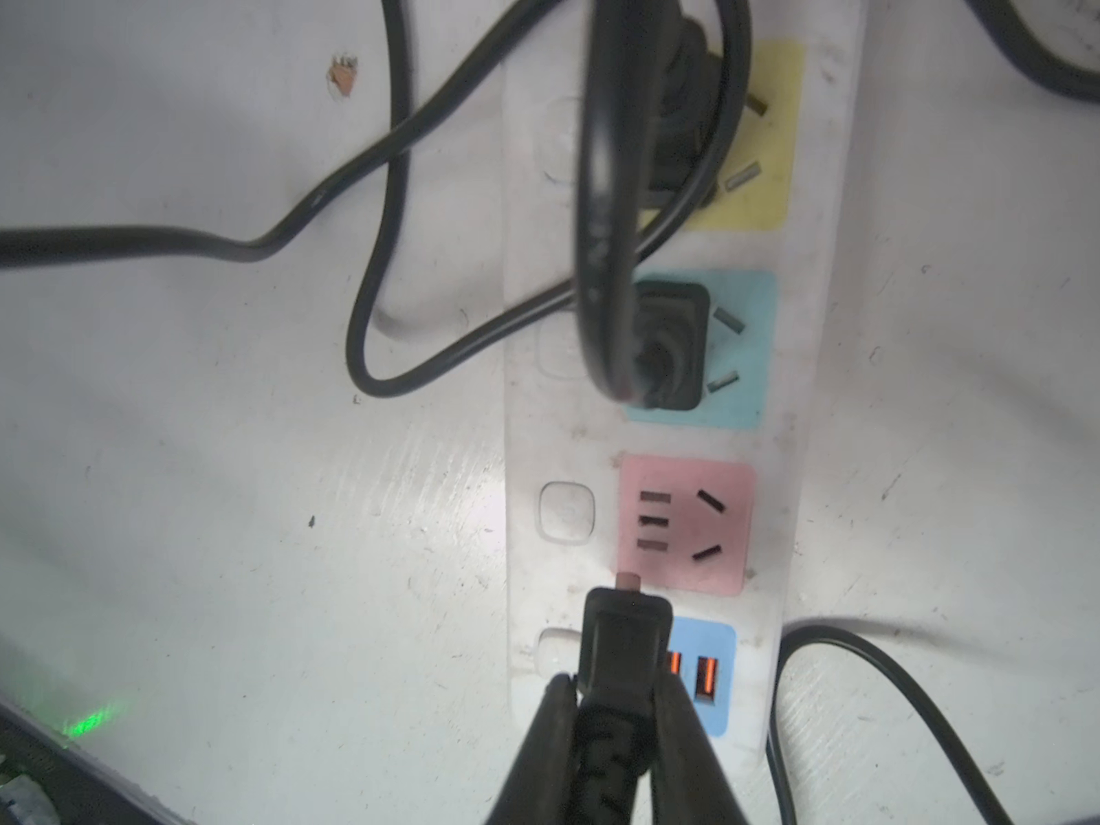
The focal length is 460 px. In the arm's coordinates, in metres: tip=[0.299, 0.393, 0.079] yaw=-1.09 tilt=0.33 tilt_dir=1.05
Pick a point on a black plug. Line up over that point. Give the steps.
Black plug: at (623, 634)
Spot straight below the gripper: (602, 693)
Gap right in the image ≈ 0.004 m
Gap up in the image ≈ 0.012 m
Image right, in the arm's axes = (cos(yaw), sin(yaw)) = (cos(-1.09), sin(-1.09)) = (0.462, -0.887)
Image up, in the arm's axes = (-sin(yaw), cos(yaw)) = (0.887, 0.462)
Move = gap right × image right + gap up × image up = 0.004 × (0.462, -0.887) + 0.012 × (0.887, 0.462) = (0.012, 0.002) m
Target = tip + move = (0.299, 0.393) + (0.012, 0.002) = (0.311, 0.395) m
Length of the move = √(0.012² + 0.002²) = 0.012 m
Lined up before the move (within 0.02 m)? 0.012 < 0.02, so yes
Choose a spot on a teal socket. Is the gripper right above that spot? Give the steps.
Teal socket: at (749, 353)
Spot straight below the gripper: (602, 693)
Gap right in the image ≈ 0.030 m
Gap up in the image ≈ 0.063 m
Image right, in the arm's axes = (cos(yaw), sin(yaw)) = (cos(-1.09), sin(-1.09)) = (0.462, -0.887)
Image up, in the arm's axes = (-sin(yaw), cos(yaw)) = (0.887, 0.462)
Move = gap right × image right + gap up × image up = 0.030 × (0.462, -0.887) + 0.063 × (0.887, 0.462) = (0.070, 0.002) m
Target = tip + move = (0.299, 0.393) + (0.070, 0.002) = (0.369, 0.395) m
Length of the move = √(0.070² + 0.002²) = 0.070 m
Lined up (within 0.02 m)? 0.070 ≥ 0.02, so no
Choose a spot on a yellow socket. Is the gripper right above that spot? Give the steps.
Yellow socket: at (773, 152)
Spot straight below the gripper: (602, 693)
Gap right in the image ≈ 0.032 m
Gap up in the image ≈ 0.105 m
Image right, in the arm's axes = (cos(yaw), sin(yaw)) = (cos(-1.09), sin(-1.09)) = (0.462, -0.887)
Image up, in the arm's axes = (-sin(yaw), cos(yaw)) = (0.887, 0.462)
Move = gap right × image right + gap up × image up = 0.032 × (0.462, -0.887) + 0.105 × (0.887, 0.462) = (0.108, 0.020) m
Target = tip + move = (0.299, 0.393) + (0.108, 0.020) = (0.407, 0.413) m
Length of the move = √(0.108² + 0.020²) = 0.110 m
Lined up (within 0.02 m)? 0.110 ≥ 0.02, so no
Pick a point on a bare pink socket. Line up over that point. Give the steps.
Bare pink socket: at (685, 524)
Spot straight below the gripper: (602, 693)
Gap right in the image ≈ 0.018 m
Gap up in the image ≈ 0.021 m
Image right, in the arm's axes = (cos(yaw), sin(yaw)) = (cos(-1.09), sin(-1.09)) = (0.462, -0.887)
Image up, in the arm's axes = (-sin(yaw), cos(yaw)) = (0.887, 0.462)
Move = gap right × image right + gap up × image up = 0.018 × (0.462, -0.887) + 0.021 × (0.887, 0.462) = (0.027, -0.006) m
Target = tip + move = (0.299, 0.393) + (0.027, -0.006) = (0.326, 0.387) m
Length of the move = √(0.027² + (-0.006)²) = 0.028 m
Lined up before the move (within 0.02 m)? 0.028 ≥ 0.02, so no
